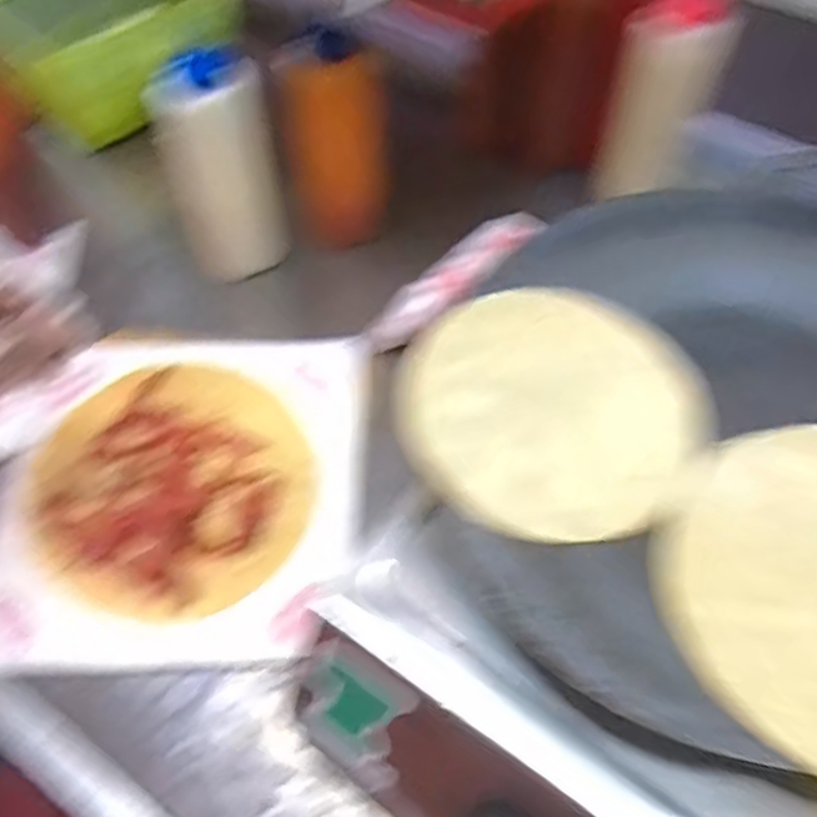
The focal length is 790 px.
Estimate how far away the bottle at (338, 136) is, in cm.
64.5
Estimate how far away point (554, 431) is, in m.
0.414
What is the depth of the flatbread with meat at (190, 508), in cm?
57.1
